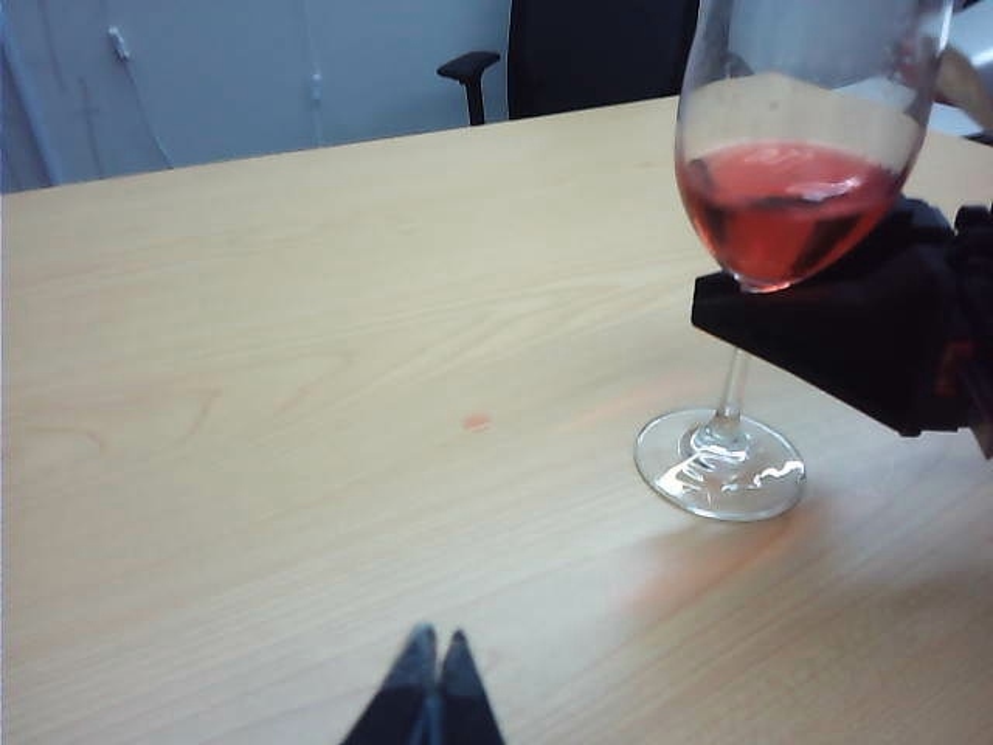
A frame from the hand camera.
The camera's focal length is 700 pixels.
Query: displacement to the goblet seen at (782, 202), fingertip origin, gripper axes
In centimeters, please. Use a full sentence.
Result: Expressed in the hand's own frame, the displacement to the goblet seen at (782, 202) is 8.5cm right, 2.5cm up and 13.5cm forward.
